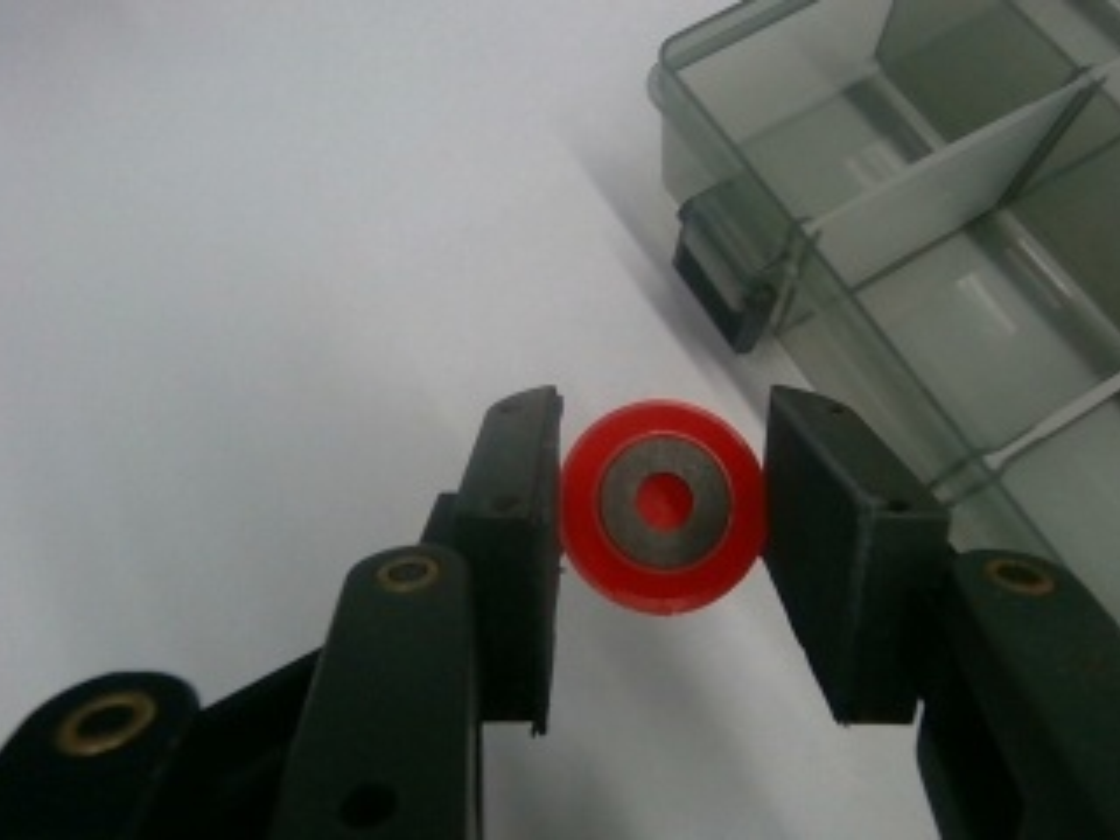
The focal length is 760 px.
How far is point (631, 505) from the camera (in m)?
0.089
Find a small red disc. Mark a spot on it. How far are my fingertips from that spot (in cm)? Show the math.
Where the fingertips would meet: pixel (653, 463), depth ≈ 11.2 cm
Small red disc: pixel (663, 484), depth ≈ 9.0 cm
Ahead = object depth - fingertip depth = 9.0 - 11.2 = -2.2 cm
Right of the fingertips ≈ -0.1 cm
Down from the fingertips ≈ 0.1 cm
Straight-line distance = sqrt(ahead^2 + right^2 + down^2) = sqrt((-2.2)^2 + (-0.1)^2 + 0.1^2) = 2.2 cm
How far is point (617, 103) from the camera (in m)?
0.193
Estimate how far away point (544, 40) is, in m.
0.201
